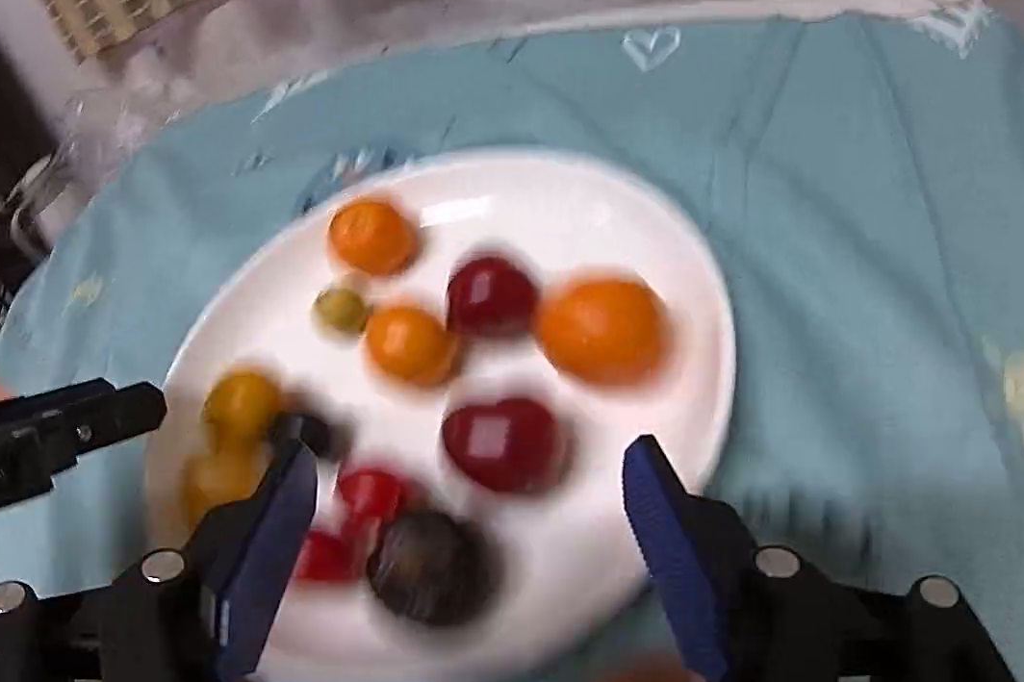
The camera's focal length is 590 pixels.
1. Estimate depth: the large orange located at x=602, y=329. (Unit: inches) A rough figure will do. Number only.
8
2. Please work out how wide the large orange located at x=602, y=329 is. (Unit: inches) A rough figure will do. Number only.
2
